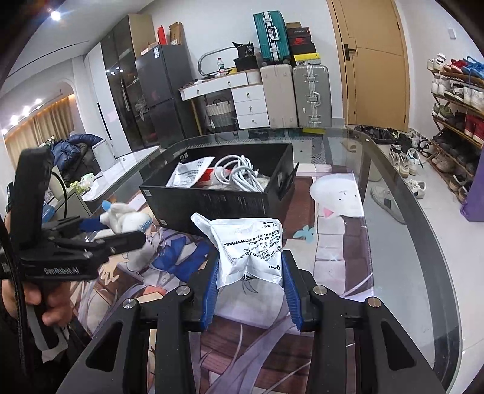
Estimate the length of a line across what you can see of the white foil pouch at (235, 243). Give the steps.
Physical span ≈ 4.1 cm
Edges: (235, 281), (236, 218)
Span in the image = sqrt((236 - 235)^2 + (281 - 218)^2) = 63 px
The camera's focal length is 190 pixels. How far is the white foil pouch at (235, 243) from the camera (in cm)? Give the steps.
Depth = focal length * physical span / span in the image = 190 * 4.1 / 63 = 12.4 cm
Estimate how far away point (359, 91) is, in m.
1.59
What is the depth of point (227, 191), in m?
0.17
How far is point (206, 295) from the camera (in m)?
0.08
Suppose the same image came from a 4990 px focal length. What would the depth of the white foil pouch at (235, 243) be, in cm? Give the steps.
Depth = focal length * physical span / span in the image = 4990 * 4.1 / 63 = 324.7 cm
